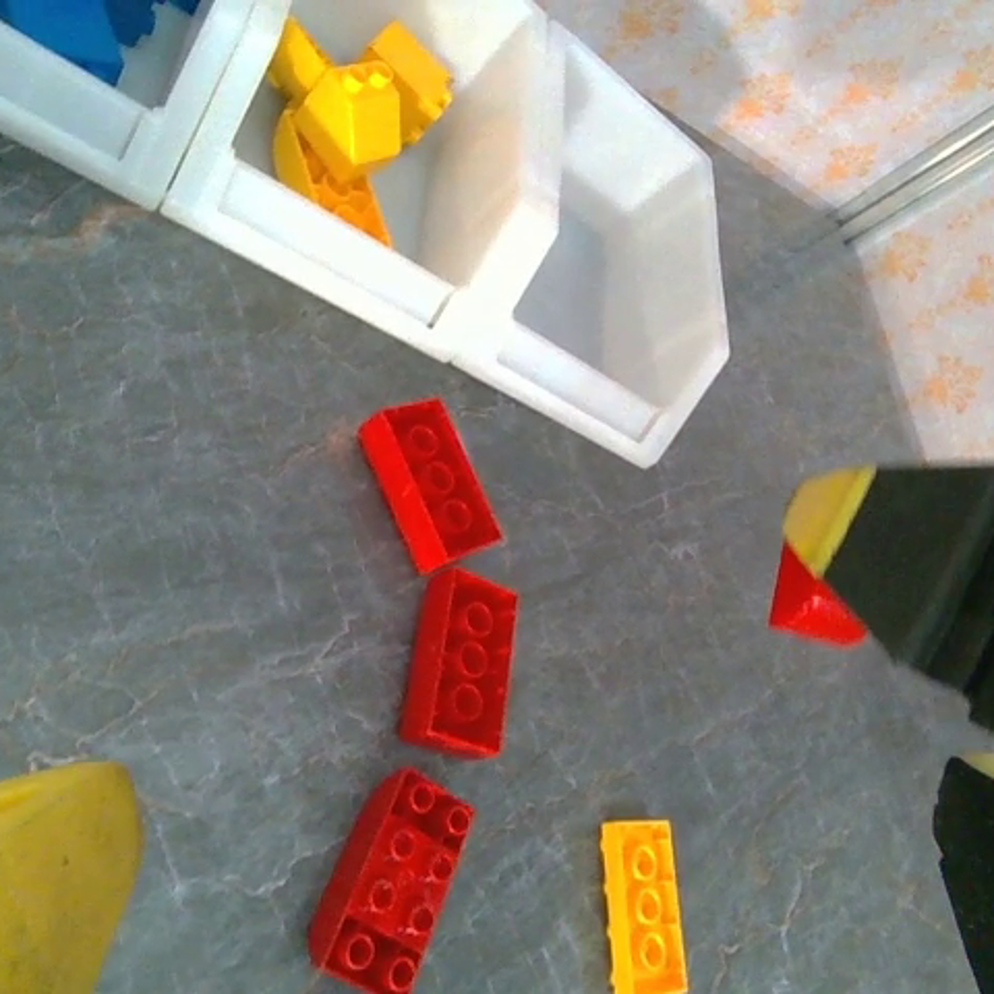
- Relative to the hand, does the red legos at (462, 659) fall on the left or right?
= left
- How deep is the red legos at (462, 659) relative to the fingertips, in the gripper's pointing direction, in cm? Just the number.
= 17.7
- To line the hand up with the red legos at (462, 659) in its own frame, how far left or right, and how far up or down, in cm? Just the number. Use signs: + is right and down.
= (-2.6, 11.4)
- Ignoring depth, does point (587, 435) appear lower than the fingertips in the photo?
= no
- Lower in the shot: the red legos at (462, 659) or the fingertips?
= the fingertips
